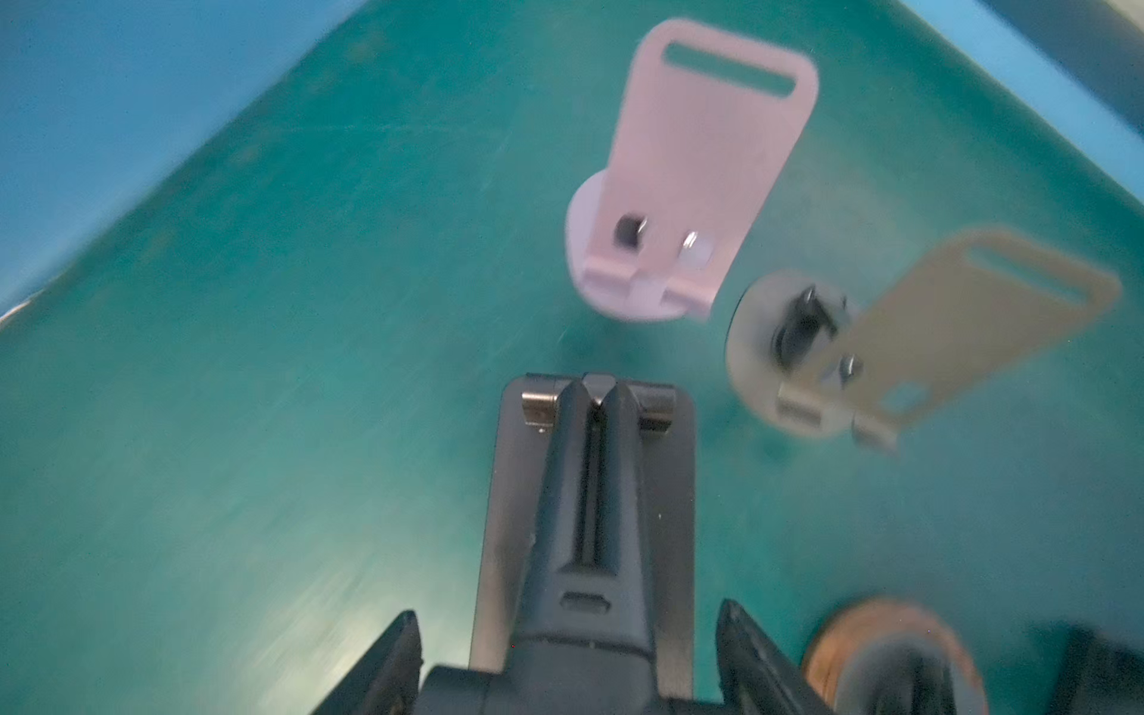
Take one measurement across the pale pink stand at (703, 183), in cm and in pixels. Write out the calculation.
Real size: about 6.1 cm
Edges: (612, 145), (761, 208)
Apparent size = sqrt((761 - 612)^2 + (208 - 145)^2) = 162 px
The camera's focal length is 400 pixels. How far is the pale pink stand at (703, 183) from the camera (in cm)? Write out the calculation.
Distance = focal length * real size / apparent size = 400 * 6.1 / 162 = 15.1 cm
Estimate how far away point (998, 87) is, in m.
0.257
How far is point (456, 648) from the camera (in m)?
0.179
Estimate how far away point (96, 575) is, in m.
0.171
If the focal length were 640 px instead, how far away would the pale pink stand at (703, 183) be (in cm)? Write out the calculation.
Distance = focal length * real size / apparent size = 640 * 6.1 / 162 = 24.1 cm
